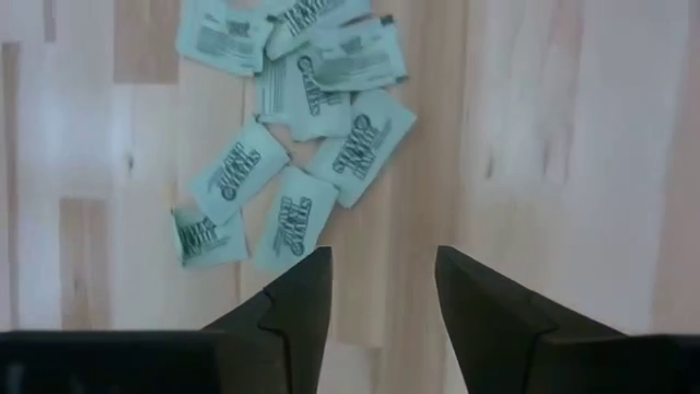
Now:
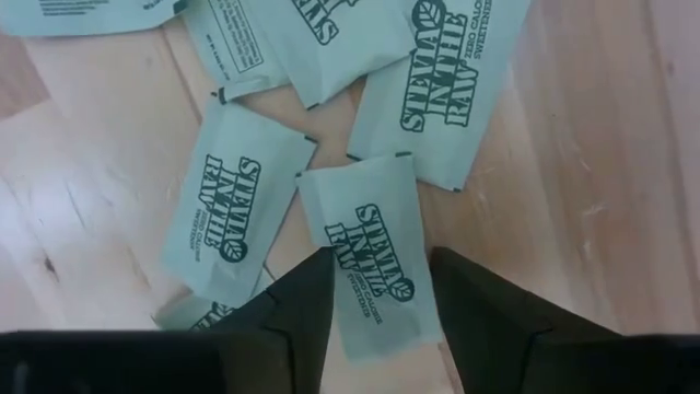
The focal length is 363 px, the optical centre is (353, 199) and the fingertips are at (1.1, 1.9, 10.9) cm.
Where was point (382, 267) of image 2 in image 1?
[295, 232]
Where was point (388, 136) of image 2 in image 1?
[325, 169]
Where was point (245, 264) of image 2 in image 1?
[231, 203]
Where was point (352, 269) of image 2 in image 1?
[282, 224]
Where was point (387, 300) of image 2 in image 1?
[288, 249]
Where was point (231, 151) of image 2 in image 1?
[250, 145]
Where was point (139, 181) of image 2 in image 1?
[198, 140]
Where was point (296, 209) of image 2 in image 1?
[271, 184]
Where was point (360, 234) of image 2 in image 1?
[296, 210]
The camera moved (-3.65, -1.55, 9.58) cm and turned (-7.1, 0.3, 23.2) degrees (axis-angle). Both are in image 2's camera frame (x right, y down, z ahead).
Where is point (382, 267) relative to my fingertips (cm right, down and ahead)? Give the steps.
In image 1: (295, 232)
Lens distortion: small
Corrected for the turn = (295, 232) rotated by (7.1, -0.3, -23.2) degrees = (302, 209)
Parallax in x = 302 - 382 = -80 px
Pixels from centre = 302 - 353 = -51 px
Depth = (focal length * move right - pixels from centre * move ahead) / parallax = (363 * (-3.65) - (-51) * 9.58) / (-80) = (-1324.95 - (-488.58)) / (-80) = -836.37 / (-80) = 10.5 cm
Right of the camera = (x - centre x) * depth / focal length = (382 - 353) * 10.5 / 363 = 0.8 cm
Down from the camera = (y - centre y) * depth / focal length = (267 - 199) * 10.5 / 363 = 2.0 cm
From the fingertips = (right, down, depth) - fingertips = (0.8, 2.0, 10.5) - (1.1, 1.9, 10.9) = (-0.3, 0.1, -0.4) cm
Between the fingers? yes
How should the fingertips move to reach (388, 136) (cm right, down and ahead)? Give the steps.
In image 1: (325, 169)
Lens distortion: small
Corrected for the turn = (325, 169) rotated by (7.1, -0.3, -23.2) degrees = (304, 138)
Parallax in x = 304 - 388 = -84 px
Pixels from centre = 304 - 353 = -49 px
Depth = (focal length * move right - pixels from centre * move ahead) / parallax = (363 * (-3.65) - (-49) * 9.58) / (-84) = (-1324.95 - (-469.42)) / (-84) = -855.53 / (-84) = 10.2 cm
Right of the camera = (x - centre x) * depth / focal length = (388 - 353) * 10.2 / 363 = 1.0 cm
Down from the camera = (y - centre y) * depth / focal length = (136 - 199) * 10.2 / 363 = -1.8 cm
From the fingertips = (right, down, depth) - fingertips = (1.0, -1.8, 10.2) - (1.1, 1.9, 10.9) = (-0.1, -3.7, -0.7) cm
Between the fingers? no
